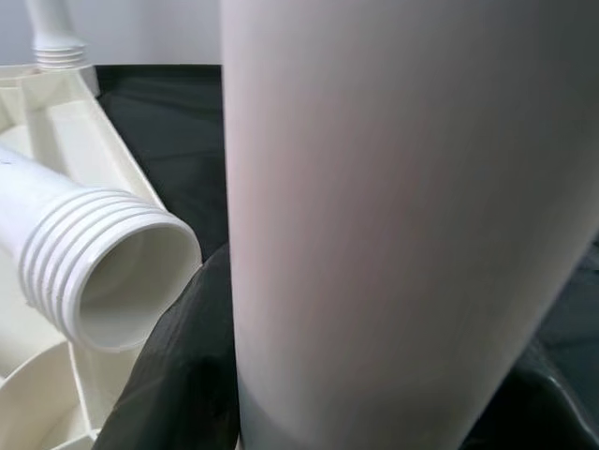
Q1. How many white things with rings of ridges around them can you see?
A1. I can see two of them.

Q2. Point (396, 22) and the upright leg @ (393, 188): distance, in centimeters? A rough figure will do. Format: JSON
A2. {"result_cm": 2}

Q3. So how far away from us is the upright leg @ (393, 188) in this picture, in centimeters? A rough figure will do. Format: JSON
A3. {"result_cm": 5}

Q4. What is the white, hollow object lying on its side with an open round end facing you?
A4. It is a white plastic tube.

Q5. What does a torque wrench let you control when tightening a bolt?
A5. It lets you control how much turning force is applied to the bolt.

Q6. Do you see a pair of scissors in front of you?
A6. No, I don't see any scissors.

